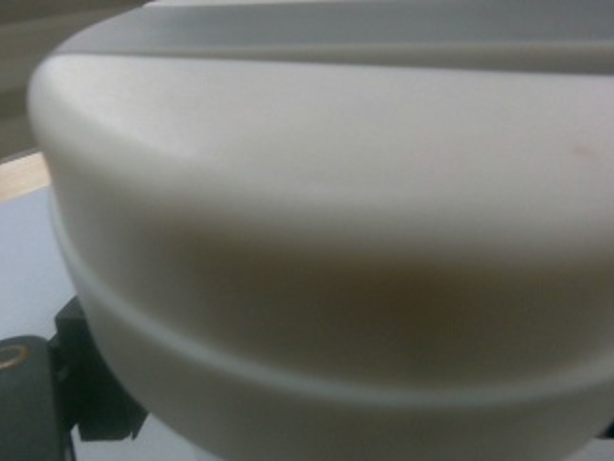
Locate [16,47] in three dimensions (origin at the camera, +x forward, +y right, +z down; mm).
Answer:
(1086, -777, -489)

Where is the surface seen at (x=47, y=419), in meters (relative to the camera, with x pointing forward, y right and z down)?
(0.050, -0.032, 0.023)

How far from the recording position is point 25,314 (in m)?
0.166

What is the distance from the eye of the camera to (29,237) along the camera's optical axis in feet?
0.673

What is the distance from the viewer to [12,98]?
44.45 inches

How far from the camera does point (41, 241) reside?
20.3 centimetres

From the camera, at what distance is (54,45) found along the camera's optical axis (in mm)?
1147

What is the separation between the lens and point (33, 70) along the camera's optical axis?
1.136m

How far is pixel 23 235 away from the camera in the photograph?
0.207 metres

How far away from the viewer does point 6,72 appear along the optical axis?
3.590ft

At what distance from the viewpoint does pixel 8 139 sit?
1165mm
